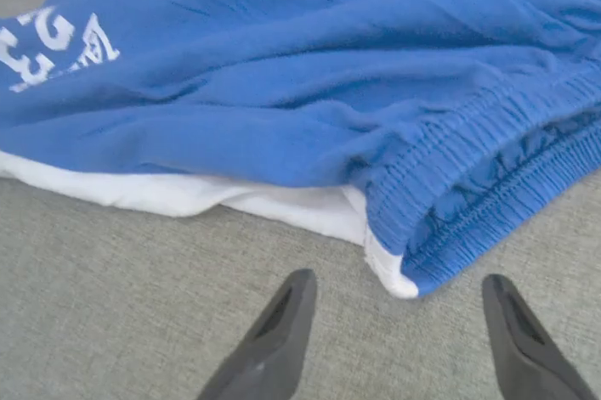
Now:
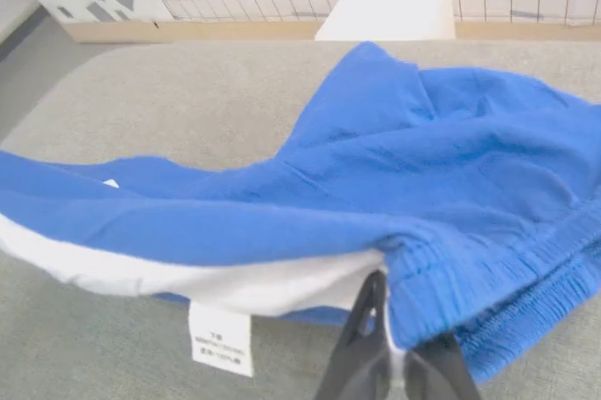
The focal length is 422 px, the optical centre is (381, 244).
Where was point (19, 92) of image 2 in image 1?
out of view
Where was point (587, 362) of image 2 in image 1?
out of view
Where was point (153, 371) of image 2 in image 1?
[78, 218]
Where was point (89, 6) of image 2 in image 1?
out of view
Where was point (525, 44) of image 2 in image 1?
out of view
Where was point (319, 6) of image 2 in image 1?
out of view
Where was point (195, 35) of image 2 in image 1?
out of view
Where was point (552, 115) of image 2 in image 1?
out of view
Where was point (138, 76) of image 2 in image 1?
out of view
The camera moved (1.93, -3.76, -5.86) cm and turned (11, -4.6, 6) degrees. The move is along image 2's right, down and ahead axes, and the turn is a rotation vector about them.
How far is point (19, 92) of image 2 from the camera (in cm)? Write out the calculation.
In image 1: out of view, so can't triangulate
Depth by eye ≈ 139.4 cm
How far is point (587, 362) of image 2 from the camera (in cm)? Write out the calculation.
In image 1: out of view, so can't triangulate
Depth by eye ≈ 18.6 cm
